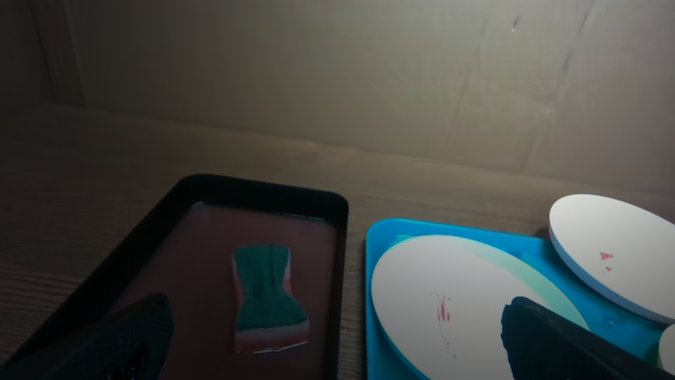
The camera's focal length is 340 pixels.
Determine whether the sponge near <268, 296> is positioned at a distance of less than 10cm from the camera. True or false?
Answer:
false
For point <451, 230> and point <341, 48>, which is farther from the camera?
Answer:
point <341, 48>
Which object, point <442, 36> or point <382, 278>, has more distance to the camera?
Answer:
point <442, 36>
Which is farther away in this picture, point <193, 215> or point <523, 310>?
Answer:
point <193, 215>
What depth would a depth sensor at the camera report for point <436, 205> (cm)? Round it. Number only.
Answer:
48
